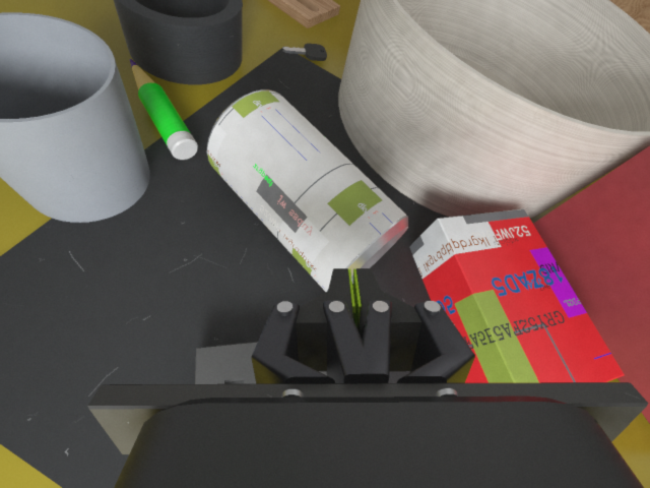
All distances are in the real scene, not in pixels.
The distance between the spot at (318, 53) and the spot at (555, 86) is 10.1 inches.
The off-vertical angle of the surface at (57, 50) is 1 deg.
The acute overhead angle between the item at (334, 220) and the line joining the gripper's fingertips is 47 deg.
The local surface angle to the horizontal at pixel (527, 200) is 87 deg.
